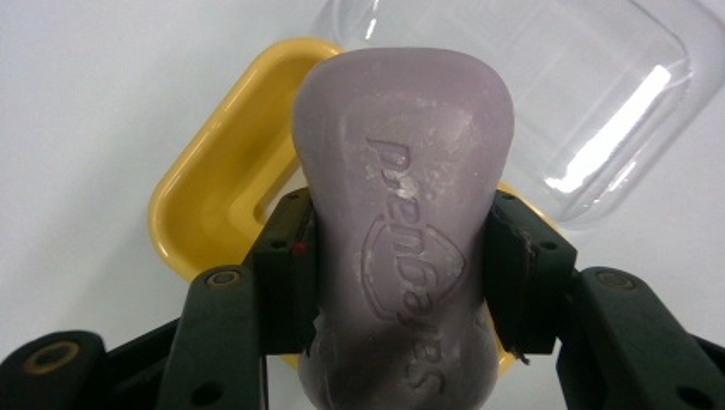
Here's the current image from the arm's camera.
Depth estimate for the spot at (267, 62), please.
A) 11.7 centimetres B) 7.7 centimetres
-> A
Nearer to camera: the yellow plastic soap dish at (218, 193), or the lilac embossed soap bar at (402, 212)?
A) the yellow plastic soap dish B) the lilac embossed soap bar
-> B
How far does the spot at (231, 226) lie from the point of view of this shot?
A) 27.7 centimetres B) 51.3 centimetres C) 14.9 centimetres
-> C
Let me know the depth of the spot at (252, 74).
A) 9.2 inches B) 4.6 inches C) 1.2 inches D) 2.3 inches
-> B
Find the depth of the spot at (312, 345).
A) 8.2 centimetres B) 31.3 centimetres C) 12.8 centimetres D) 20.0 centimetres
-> A
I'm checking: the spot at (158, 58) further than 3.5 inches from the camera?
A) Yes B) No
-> A
